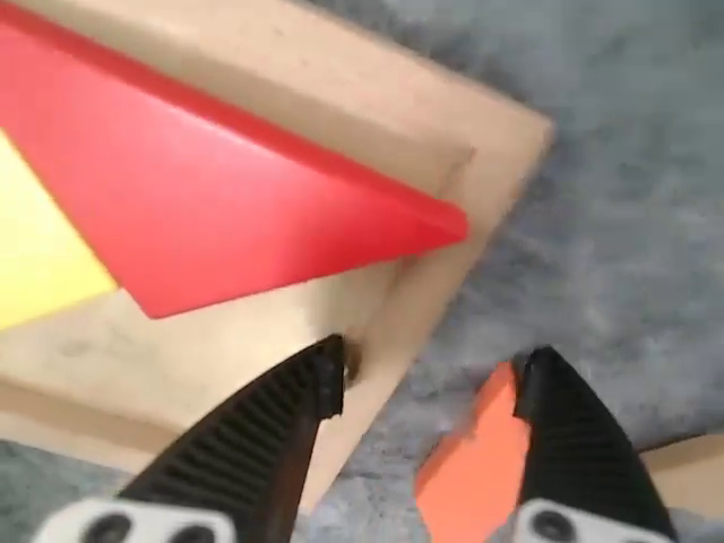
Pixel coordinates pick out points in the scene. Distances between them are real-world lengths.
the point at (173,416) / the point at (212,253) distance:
6.4 cm
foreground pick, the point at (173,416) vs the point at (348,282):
The point at (348,282)
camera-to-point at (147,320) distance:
12.3 cm
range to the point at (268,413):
9.8 cm
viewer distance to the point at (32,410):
13.4 cm
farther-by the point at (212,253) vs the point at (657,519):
2.4 cm
